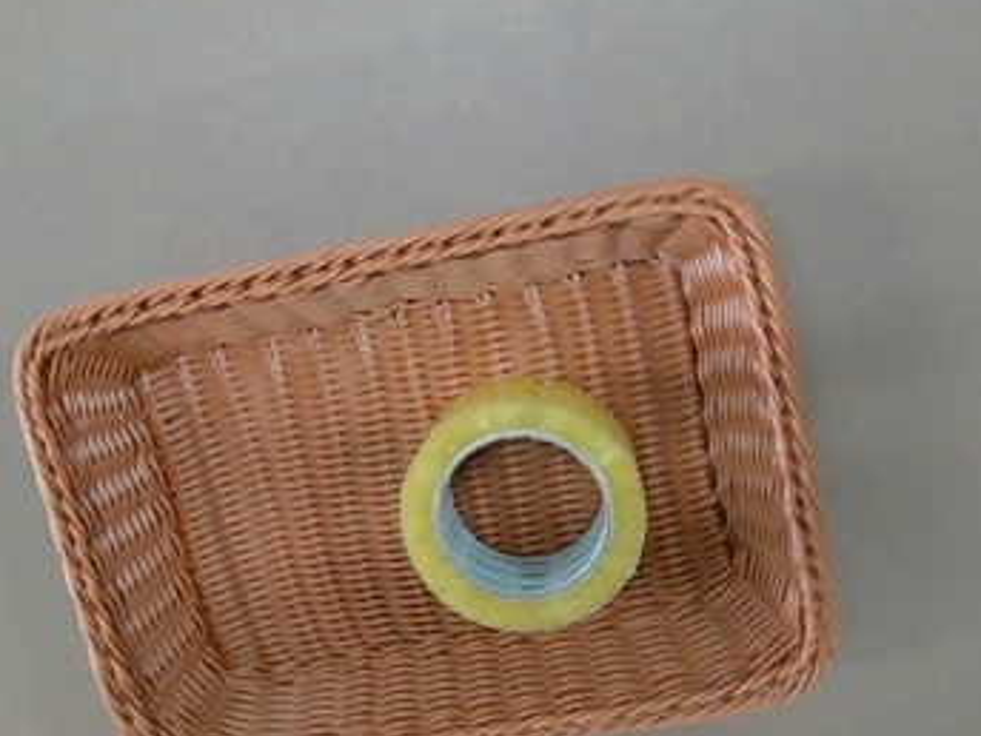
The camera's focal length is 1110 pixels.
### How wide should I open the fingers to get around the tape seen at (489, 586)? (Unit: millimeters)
110

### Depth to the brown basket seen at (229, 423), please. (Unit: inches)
22.0

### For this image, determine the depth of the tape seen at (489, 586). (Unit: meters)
0.518

